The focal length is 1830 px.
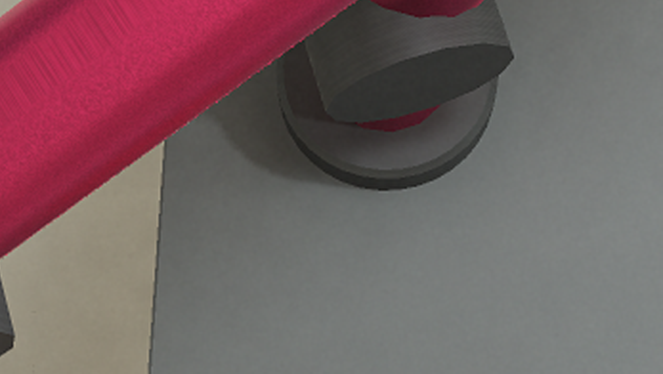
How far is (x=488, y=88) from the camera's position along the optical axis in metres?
1.015

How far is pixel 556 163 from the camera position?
1040mm

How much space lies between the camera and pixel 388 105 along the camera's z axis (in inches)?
35.54

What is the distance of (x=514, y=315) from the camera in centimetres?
101.9

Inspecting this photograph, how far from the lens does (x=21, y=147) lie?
2.067ft

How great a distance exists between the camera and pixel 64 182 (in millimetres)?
641

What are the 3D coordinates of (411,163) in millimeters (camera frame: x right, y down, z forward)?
(43, -13, 1005)

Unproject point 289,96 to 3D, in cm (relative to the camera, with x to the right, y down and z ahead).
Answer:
(-2.3, -5.0, 101.6)

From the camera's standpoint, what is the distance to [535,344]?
3.329 ft

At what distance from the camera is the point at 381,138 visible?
100.9 cm

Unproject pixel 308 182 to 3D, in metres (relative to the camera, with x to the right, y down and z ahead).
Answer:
(-0.013, -0.003, 1.040)

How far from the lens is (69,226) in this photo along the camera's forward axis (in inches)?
68.40
